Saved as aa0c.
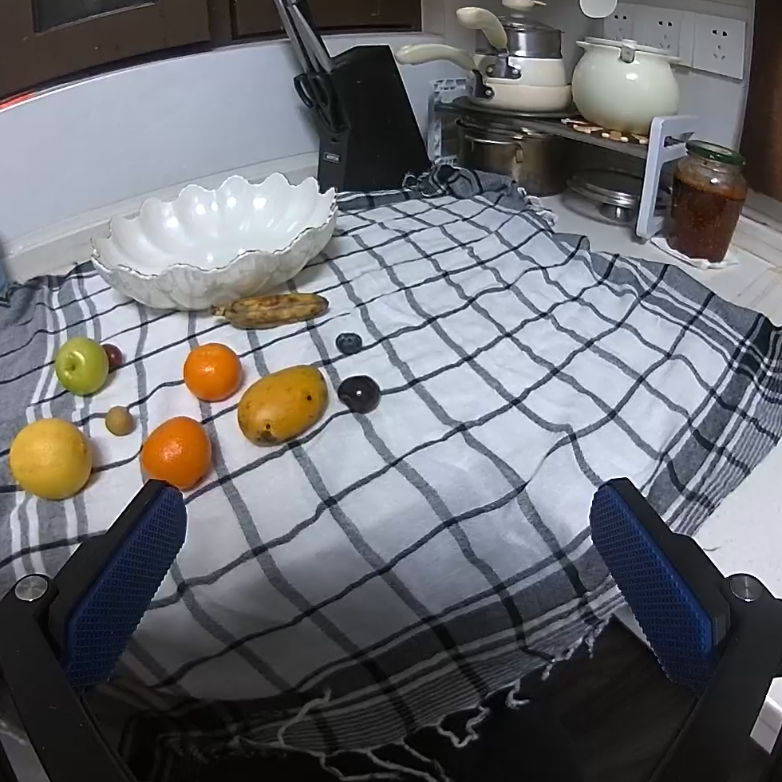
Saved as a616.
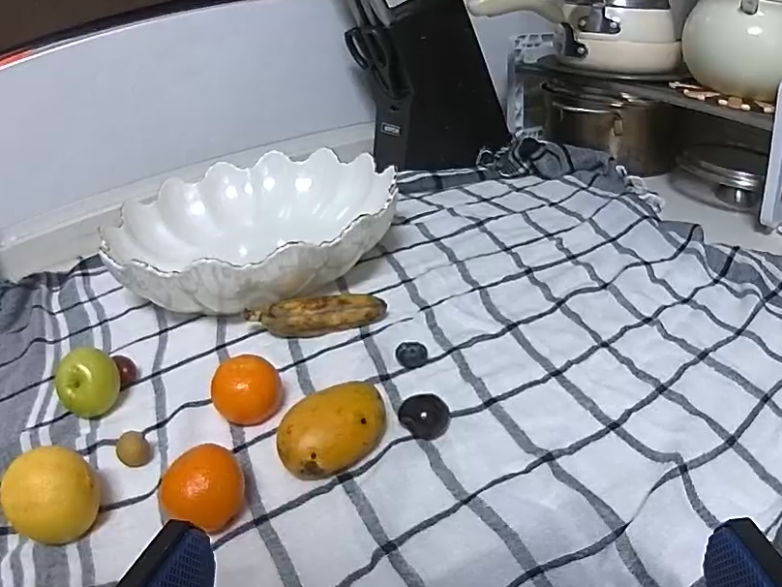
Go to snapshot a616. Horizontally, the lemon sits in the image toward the left.
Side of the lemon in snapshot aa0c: left.
